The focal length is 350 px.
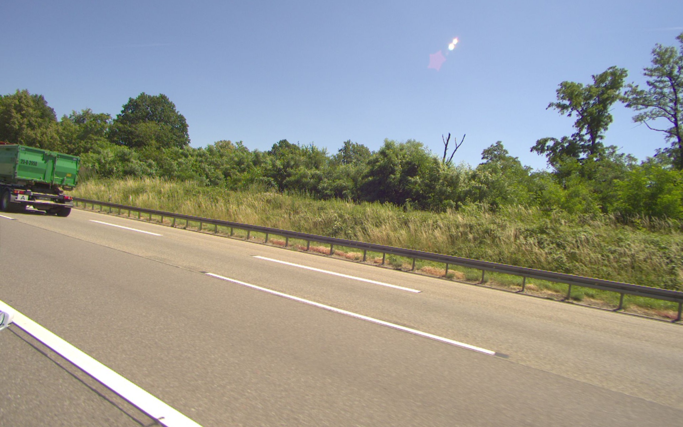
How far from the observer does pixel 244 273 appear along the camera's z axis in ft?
28.4

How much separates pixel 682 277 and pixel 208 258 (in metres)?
15.3

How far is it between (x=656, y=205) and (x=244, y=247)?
73.3 feet

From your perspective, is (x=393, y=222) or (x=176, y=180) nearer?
(x=393, y=222)

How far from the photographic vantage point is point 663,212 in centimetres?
1885

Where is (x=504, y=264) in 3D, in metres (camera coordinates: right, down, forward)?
(6.49, 1.60, 14.11)

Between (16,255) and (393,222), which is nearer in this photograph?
(16,255)

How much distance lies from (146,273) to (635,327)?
36.4ft

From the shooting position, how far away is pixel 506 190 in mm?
20206

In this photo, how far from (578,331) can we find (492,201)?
45.9ft

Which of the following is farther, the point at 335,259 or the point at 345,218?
the point at 345,218

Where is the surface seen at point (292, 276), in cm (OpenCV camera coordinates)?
(-132, 135, 922)

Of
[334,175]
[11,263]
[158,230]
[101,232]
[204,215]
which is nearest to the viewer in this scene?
[11,263]

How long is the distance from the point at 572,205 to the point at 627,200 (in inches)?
108

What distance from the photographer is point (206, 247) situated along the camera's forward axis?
13440 mm

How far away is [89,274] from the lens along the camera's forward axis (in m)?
6.42

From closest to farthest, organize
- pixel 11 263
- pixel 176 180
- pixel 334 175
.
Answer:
pixel 11 263 → pixel 334 175 → pixel 176 180

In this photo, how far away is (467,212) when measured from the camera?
59.8 feet

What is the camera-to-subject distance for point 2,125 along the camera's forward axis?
6017 centimetres

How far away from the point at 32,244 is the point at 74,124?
67225 mm

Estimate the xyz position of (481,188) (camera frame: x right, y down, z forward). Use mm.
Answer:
(8406, -2015, 21317)

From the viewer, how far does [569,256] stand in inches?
537

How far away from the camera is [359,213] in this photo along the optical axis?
1984 centimetres
